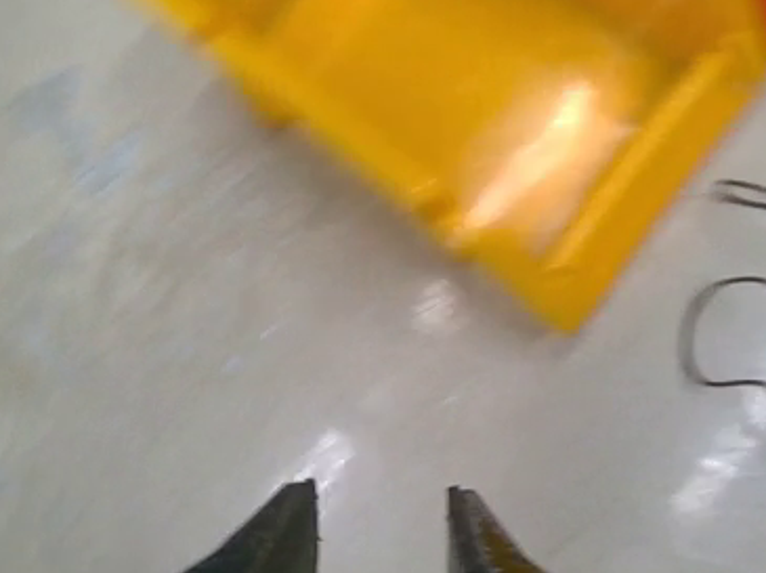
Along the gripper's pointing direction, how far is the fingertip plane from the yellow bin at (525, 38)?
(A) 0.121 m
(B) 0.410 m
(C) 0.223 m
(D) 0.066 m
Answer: (C) 0.223 m
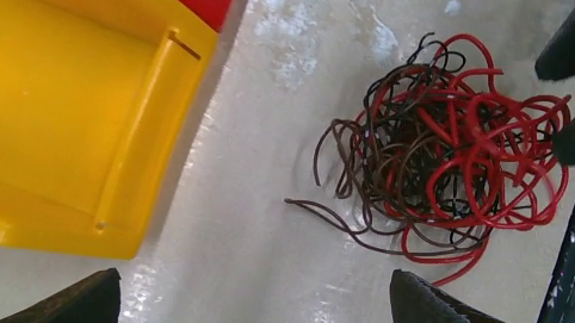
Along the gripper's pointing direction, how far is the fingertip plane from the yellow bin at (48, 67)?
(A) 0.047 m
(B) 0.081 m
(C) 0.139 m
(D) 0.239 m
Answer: (C) 0.139 m
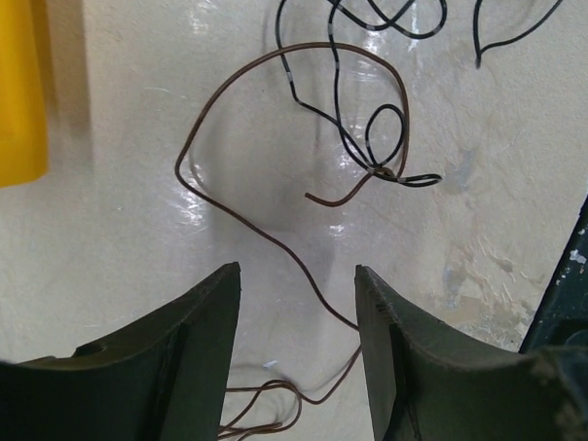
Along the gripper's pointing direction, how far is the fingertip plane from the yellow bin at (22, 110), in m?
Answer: 0.017 m
